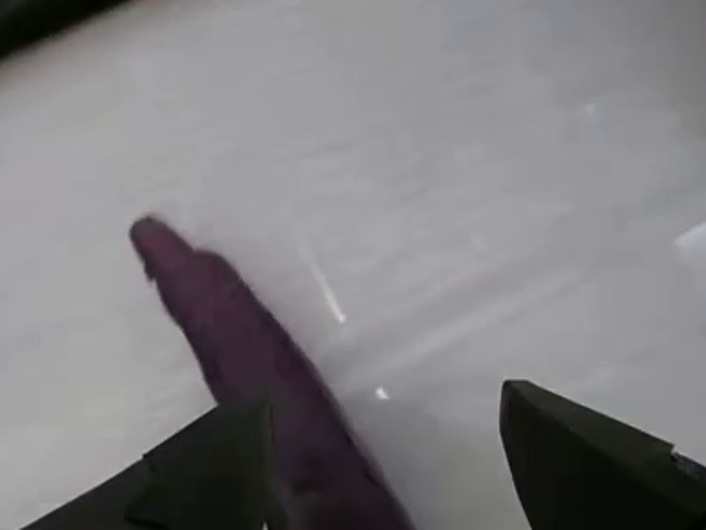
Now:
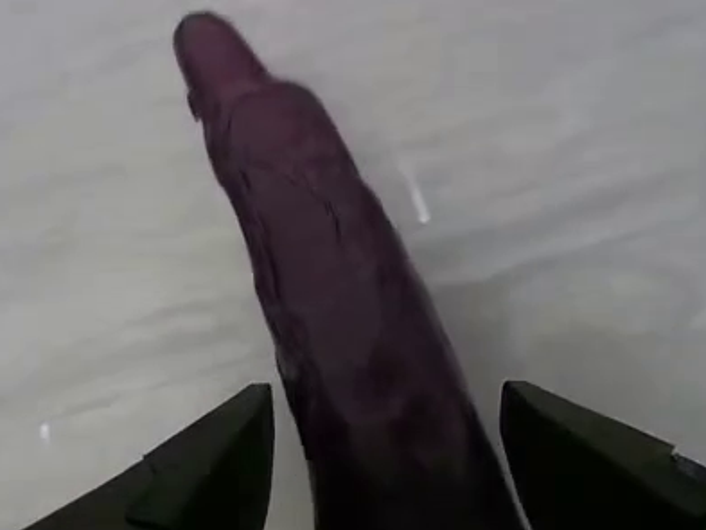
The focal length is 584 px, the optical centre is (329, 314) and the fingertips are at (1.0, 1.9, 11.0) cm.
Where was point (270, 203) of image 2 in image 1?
[206, 325]
